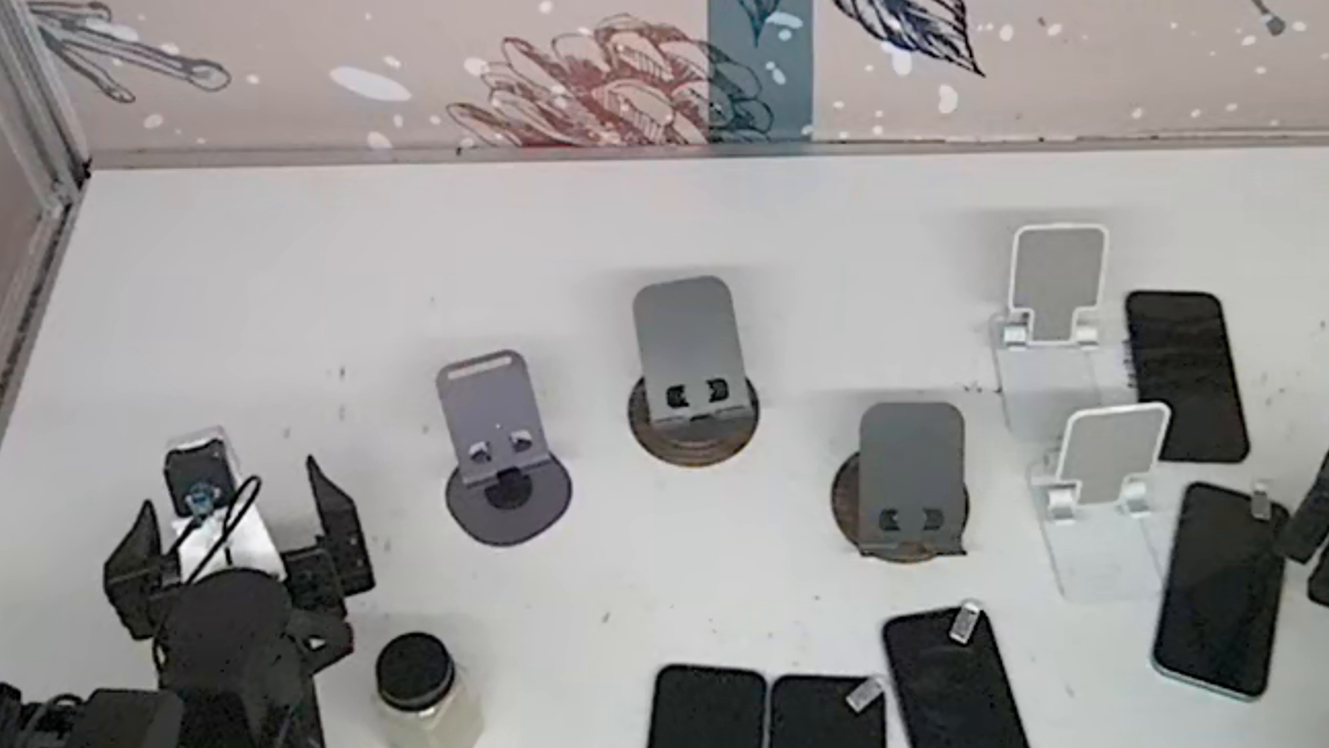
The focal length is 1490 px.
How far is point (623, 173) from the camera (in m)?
1.266
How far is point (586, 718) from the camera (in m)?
0.921
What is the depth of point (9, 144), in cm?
121.4
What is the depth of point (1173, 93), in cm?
124.3
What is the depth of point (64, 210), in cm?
127.7
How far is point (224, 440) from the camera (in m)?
0.807
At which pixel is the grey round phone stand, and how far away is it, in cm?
(508, 488), 102.4 cm
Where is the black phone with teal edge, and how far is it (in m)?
(1206, 640), 0.950 m
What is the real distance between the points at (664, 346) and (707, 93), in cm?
30.3
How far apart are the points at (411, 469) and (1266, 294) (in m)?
0.652
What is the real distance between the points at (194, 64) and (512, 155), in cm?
26.9
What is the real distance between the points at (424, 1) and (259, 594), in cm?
57.2
